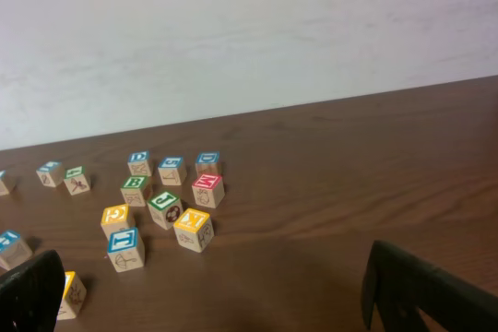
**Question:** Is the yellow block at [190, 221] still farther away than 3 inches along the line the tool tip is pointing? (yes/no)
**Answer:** yes

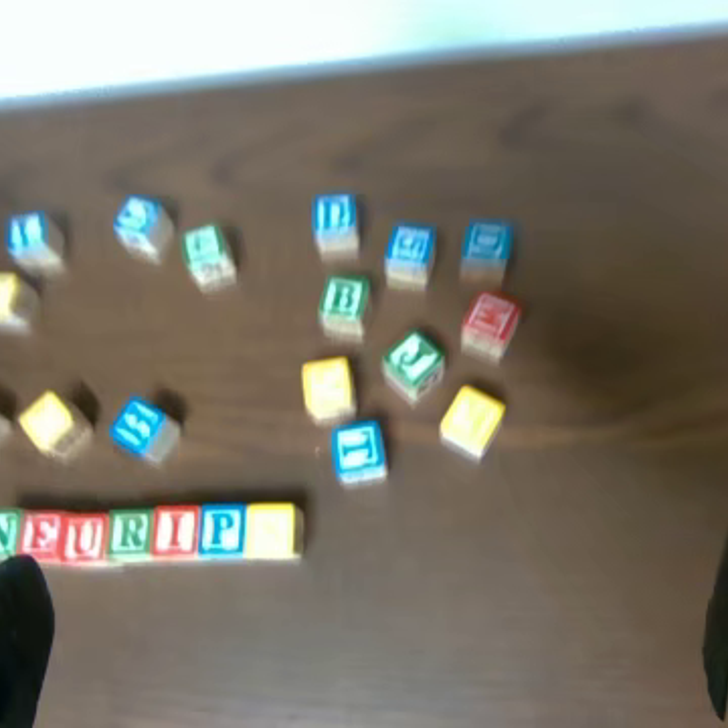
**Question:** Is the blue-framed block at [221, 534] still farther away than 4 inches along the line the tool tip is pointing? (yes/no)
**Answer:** yes

